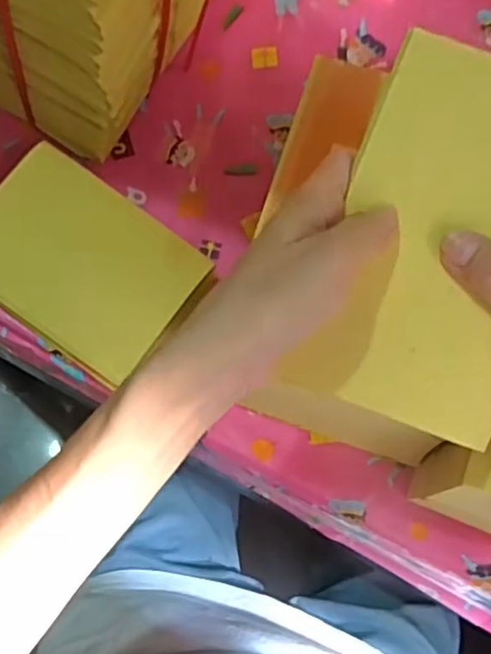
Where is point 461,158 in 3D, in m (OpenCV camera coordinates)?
(0.092, -0.068, 0.314)

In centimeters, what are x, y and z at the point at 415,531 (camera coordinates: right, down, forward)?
(12.2, 15.2, 46.2)

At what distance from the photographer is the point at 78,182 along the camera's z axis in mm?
484

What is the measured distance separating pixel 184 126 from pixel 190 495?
13.42 inches

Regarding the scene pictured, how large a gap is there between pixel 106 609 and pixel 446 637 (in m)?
0.335

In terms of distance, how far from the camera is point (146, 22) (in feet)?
1.549

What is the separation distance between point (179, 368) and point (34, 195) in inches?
10.57

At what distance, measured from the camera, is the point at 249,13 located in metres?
0.600

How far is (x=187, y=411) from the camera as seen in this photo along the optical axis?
27.4 cm

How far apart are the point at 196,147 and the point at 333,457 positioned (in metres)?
0.268

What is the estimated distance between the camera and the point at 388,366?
0.323 m

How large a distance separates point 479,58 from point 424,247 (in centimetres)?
7.6

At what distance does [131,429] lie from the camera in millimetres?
269

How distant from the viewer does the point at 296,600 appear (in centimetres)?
61.2

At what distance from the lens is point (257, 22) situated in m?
0.597

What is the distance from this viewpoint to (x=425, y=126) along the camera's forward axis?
12.31 inches

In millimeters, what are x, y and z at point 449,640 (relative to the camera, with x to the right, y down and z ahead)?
(200, 312, 609)

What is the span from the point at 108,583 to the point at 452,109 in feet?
1.539
